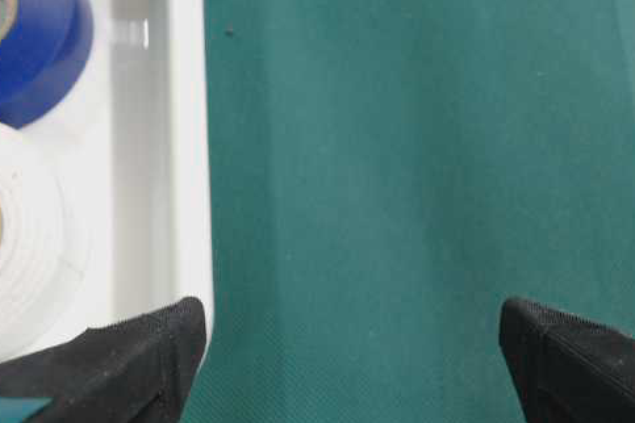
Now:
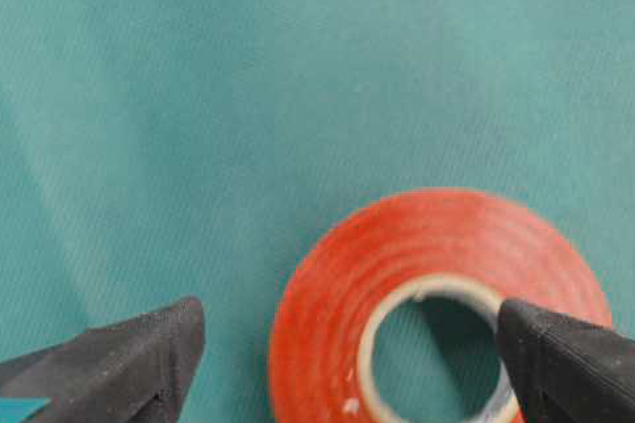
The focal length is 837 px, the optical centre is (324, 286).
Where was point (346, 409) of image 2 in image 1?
out of view
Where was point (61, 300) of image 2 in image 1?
out of view
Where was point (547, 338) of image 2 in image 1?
on the gripper
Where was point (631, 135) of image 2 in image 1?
out of view
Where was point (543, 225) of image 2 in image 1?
out of view
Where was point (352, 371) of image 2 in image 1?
out of view
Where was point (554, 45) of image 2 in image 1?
out of view
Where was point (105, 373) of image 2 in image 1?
on the gripper
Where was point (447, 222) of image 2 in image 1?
out of view
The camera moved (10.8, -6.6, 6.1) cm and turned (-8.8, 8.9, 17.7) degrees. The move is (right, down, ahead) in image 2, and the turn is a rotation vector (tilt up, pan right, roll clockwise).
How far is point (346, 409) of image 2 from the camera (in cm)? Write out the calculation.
Match in image 1: out of view, so can't triangulate
Depth: about 17.7 cm
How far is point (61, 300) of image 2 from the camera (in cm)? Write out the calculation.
Match in image 1: out of view, so can't triangulate
Depth: about 19.6 cm
